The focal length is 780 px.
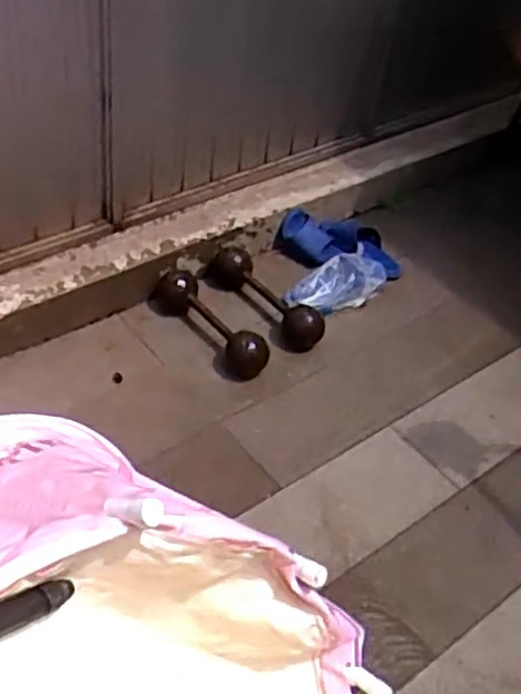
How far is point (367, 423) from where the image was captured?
5.456ft

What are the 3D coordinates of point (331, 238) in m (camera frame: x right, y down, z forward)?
(0.189, -0.291, 2.099)

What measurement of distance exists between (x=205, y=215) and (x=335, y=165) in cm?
47.1

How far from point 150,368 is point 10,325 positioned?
317 mm

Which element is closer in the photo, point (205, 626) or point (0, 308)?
point (205, 626)

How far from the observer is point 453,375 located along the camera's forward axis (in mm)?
1818

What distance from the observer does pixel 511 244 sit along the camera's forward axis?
215.1cm

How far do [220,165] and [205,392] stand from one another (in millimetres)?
640

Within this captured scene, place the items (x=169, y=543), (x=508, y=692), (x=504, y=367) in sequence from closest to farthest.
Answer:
(x=169, y=543) < (x=508, y=692) < (x=504, y=367)

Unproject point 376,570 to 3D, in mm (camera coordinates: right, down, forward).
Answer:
(205, 396, 1409)

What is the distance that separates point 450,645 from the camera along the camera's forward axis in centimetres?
132.1

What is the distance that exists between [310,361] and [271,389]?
0.133m

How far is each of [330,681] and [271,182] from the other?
4.566ft

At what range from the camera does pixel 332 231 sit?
210.4cm

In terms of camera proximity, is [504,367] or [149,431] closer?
[149,431]

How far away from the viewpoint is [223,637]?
861 mm

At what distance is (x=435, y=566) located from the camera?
142.8 cm

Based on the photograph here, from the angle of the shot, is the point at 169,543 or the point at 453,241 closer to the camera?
the point at 169,543

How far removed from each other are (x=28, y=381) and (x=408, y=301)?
0.954 metres

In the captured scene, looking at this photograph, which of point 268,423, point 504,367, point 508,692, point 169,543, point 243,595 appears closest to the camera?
point 169,543

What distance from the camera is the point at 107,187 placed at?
65.60 inches

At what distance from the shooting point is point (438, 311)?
197.1 centimetres

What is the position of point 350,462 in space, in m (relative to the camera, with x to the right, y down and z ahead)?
(0.178, 0.231, 1.577)
